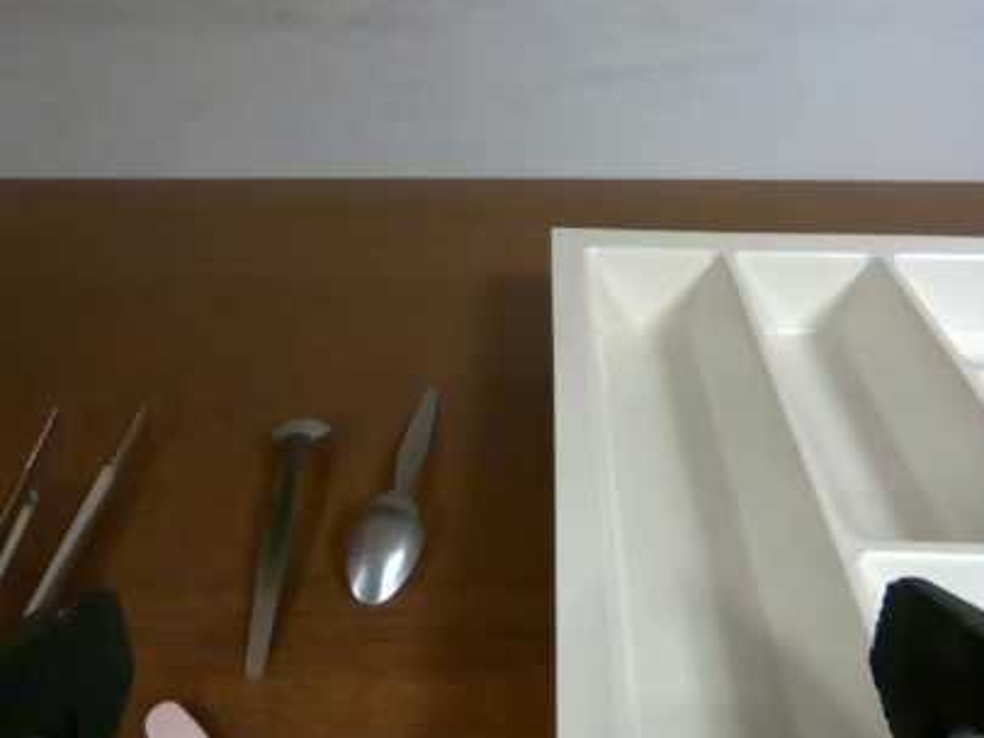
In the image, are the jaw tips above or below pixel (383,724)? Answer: above
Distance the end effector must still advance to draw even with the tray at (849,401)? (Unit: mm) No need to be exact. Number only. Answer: 274
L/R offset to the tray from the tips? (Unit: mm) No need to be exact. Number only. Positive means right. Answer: +172
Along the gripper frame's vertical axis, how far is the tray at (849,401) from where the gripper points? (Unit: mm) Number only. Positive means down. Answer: +127
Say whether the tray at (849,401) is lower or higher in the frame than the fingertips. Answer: higher
